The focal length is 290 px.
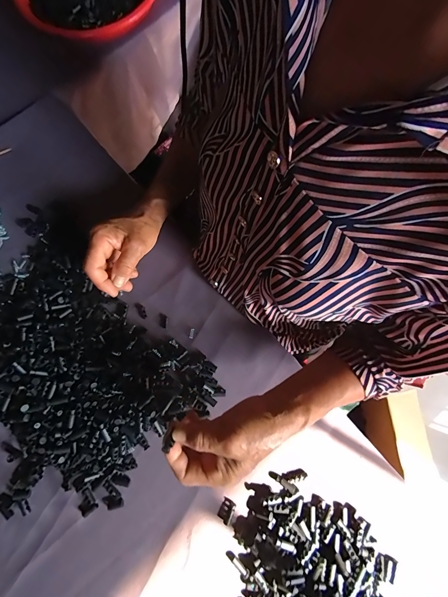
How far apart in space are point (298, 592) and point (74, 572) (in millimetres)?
261

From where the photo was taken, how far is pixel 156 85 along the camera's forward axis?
63.3 cm

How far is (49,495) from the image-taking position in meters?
0.362

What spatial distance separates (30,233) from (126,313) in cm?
19.3

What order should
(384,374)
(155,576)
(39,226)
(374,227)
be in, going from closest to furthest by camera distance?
(374,227) < (384,374) < (155,576) < (39,226)

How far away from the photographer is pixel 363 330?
13.49 inches

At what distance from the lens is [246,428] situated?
10.42 inches

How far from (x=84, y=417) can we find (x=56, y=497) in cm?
10.5

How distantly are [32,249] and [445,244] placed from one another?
48.5 centimetres

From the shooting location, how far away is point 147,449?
14.67 inches

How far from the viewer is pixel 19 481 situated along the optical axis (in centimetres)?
35.7

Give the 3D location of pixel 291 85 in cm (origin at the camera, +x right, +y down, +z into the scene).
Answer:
(3.8, -11.9, 16.4)

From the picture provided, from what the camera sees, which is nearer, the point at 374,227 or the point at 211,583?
the point at 374,227

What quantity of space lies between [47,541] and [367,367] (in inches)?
16.98

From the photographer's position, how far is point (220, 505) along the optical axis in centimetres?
36.4

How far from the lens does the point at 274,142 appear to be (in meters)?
0.202

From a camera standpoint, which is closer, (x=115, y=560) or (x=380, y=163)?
(x=380, y=163)

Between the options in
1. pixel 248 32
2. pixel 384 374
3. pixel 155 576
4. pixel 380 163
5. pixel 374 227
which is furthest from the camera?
pixel 155 576

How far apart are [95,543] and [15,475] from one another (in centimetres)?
12.9

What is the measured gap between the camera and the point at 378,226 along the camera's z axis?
181 millimetres

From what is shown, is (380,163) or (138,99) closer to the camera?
(380,163)

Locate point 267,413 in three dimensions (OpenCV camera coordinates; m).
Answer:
(0.042, 0.110, 0.280)

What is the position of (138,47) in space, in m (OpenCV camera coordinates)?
(-0.155, -0.458, 0.535)
